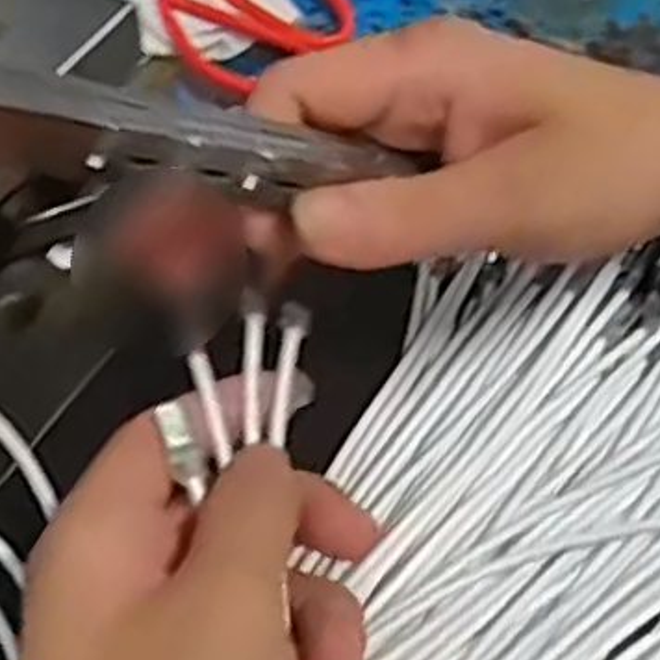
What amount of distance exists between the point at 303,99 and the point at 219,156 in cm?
4.1

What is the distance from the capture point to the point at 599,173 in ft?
0.97

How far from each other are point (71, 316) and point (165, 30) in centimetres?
13.5

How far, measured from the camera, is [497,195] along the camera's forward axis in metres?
0.29

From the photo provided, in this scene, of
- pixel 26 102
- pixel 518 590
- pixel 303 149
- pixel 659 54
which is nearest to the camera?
pixel 26 102

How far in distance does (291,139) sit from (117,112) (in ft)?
0.17

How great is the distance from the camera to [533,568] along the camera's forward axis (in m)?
0.32

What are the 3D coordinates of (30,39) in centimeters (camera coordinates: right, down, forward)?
(-9.0, -8.7, 31.8)

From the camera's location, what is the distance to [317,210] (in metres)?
0.28

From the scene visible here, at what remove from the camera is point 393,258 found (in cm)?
28.8

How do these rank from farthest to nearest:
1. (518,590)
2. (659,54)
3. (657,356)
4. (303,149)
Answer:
(659,54)
(657,356)
(518,590)
(303,149)

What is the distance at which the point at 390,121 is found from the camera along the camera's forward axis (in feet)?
0.97

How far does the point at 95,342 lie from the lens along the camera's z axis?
1.348 feet

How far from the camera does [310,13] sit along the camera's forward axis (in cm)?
48.3

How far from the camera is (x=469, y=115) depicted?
0.29m

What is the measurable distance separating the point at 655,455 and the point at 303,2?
260 mm

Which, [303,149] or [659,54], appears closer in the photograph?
[303,149]

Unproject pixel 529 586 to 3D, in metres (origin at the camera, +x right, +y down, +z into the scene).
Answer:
(0.057, 0.073, 0.317)

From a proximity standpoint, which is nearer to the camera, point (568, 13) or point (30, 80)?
point (30, 80)

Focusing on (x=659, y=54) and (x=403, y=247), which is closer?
(x=403, y=247)

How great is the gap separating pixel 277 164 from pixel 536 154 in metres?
0.07

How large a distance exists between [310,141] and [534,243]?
68 millimetres

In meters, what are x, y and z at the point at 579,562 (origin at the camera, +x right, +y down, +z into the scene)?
(0.072, 0.067, 0.324)
